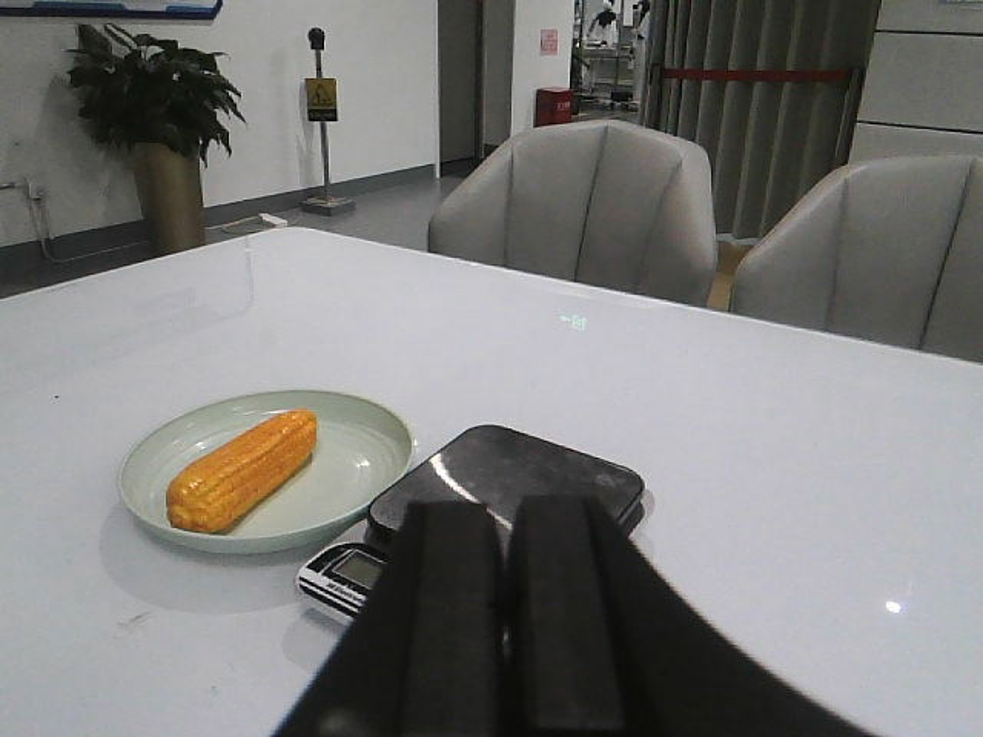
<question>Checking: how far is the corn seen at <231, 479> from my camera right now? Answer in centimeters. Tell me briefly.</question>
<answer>The depth of the corn seen at <231, 479> is 48.0 cm.</answer>
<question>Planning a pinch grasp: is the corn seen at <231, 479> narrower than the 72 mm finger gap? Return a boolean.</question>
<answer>True</answer>
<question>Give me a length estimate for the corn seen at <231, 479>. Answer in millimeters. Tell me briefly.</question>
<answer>At full length, the corn seen at <231, 479> measures close to 127 mm.</answer>
